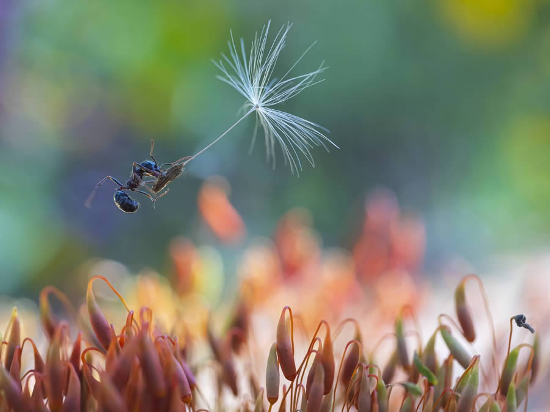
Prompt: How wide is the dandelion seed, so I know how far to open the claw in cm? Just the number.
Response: 1.1

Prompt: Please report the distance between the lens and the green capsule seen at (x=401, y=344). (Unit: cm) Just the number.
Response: 5.5

